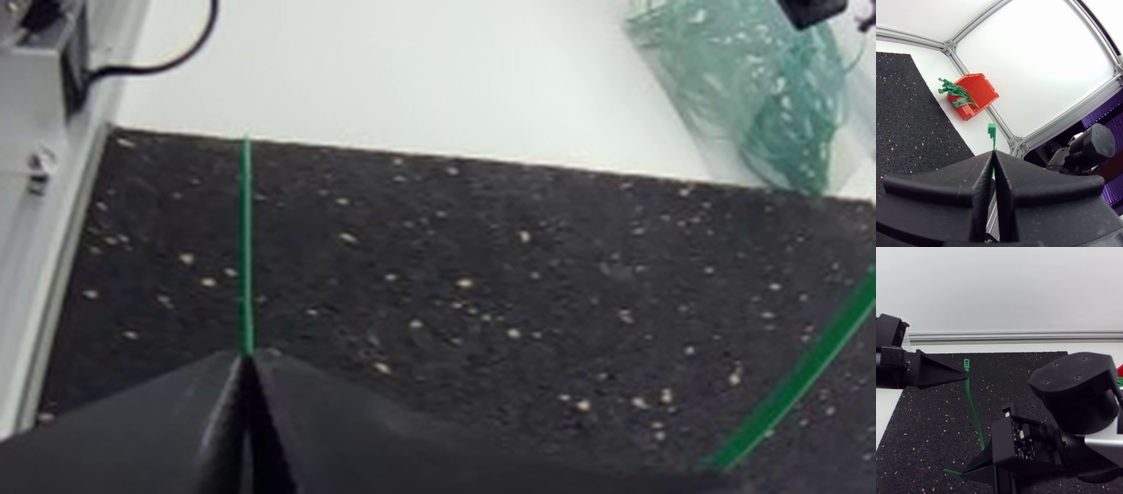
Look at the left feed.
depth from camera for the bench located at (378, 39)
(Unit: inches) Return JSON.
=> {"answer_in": 20.6}
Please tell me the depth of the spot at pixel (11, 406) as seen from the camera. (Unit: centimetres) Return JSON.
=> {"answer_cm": 22.8}
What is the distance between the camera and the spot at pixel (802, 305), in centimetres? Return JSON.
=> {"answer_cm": 42.4}
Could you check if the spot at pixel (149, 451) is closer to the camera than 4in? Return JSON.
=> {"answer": true}
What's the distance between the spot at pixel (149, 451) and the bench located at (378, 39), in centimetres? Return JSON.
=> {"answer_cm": 49.7}
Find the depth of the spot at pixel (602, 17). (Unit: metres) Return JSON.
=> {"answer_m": 0.650}
